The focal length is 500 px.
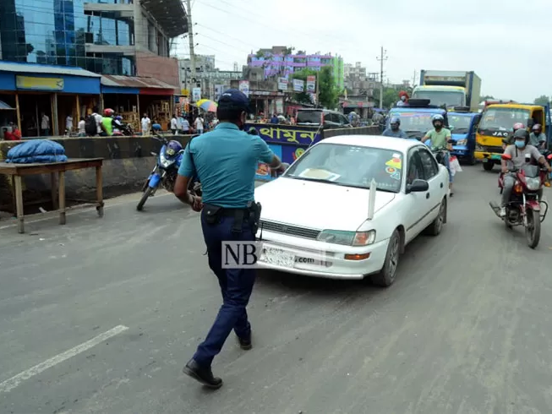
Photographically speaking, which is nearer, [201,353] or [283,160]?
[201,353]

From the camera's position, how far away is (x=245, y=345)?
159 inches

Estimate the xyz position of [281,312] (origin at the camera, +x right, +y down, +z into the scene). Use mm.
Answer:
(57, 1006, 4805)

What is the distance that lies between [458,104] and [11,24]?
94.8 feet

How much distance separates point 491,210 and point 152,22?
4107 centimetres

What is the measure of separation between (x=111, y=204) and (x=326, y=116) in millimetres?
14835

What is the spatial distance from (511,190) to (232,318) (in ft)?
20.6

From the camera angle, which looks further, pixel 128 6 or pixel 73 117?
pixel 128 6

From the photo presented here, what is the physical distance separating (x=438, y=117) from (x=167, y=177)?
274 inches

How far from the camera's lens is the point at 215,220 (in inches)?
136

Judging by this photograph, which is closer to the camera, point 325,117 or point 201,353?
point 201,353

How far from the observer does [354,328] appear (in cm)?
448

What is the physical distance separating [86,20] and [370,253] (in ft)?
126

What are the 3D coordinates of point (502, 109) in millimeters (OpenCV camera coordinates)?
(7730, -3331, 16978)

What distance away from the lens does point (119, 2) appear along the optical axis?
130ft

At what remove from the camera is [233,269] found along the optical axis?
11.4 ft

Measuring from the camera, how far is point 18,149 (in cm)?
753

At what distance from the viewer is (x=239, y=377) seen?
3603mm

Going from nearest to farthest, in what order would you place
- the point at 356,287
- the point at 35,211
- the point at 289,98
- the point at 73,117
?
the point at 356,287, the point at 35,211, the point at 73,117, the point at 289,98

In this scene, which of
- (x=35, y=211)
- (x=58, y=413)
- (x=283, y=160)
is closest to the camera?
(x=58, y=413)

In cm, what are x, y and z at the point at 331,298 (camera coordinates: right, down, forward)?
(58, 95, 518)

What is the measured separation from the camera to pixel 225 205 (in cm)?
343

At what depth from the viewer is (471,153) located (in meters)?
19.0
